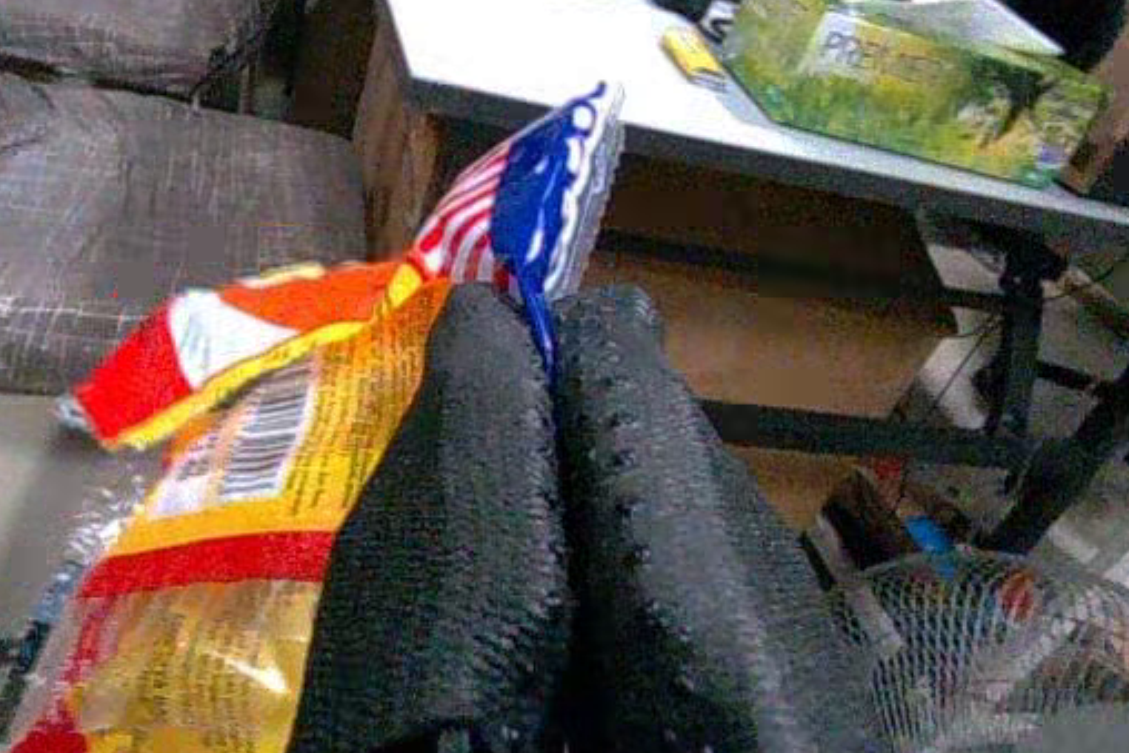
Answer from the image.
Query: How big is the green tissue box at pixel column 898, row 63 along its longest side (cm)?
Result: 21 cm
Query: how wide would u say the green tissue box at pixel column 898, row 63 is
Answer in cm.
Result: 8 cm
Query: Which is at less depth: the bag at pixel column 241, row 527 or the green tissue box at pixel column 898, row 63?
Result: The bag
